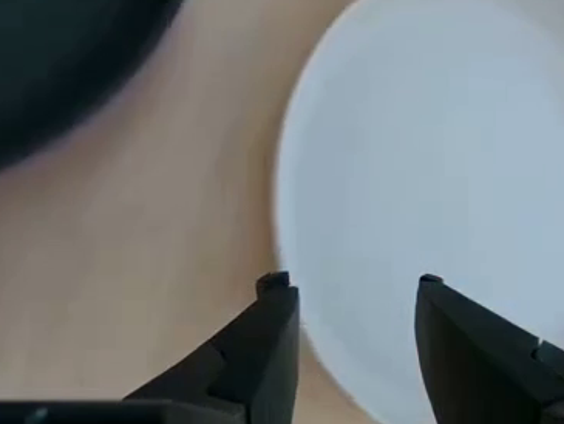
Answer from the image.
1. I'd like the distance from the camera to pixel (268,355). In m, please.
approx. 0.070 m
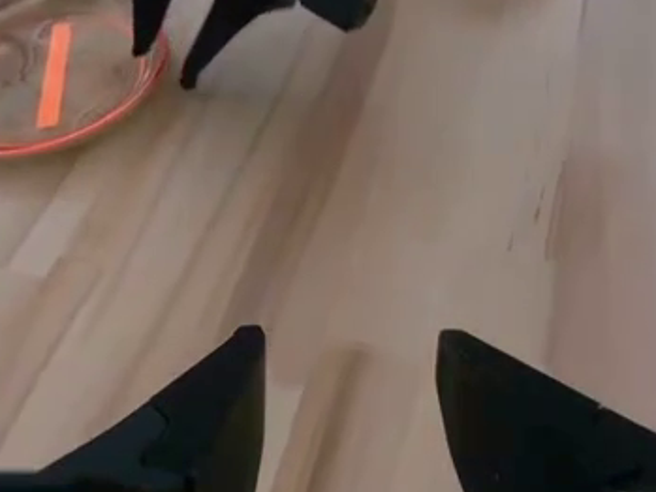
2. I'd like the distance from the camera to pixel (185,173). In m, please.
approx. 0.316 m
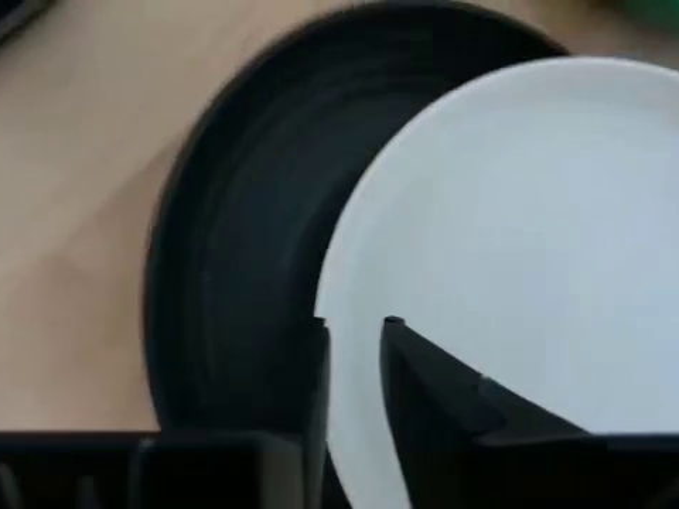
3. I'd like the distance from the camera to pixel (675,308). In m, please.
approx. 0.167 m
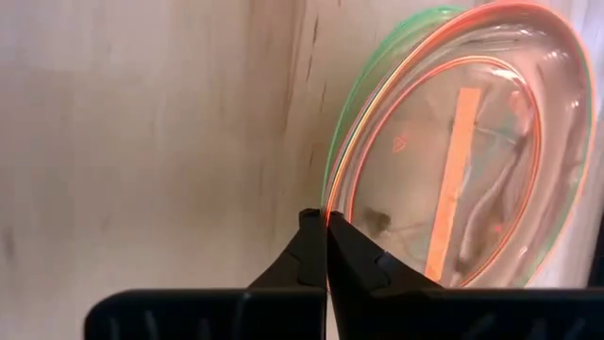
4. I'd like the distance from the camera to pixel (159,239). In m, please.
approx. 0.112 m
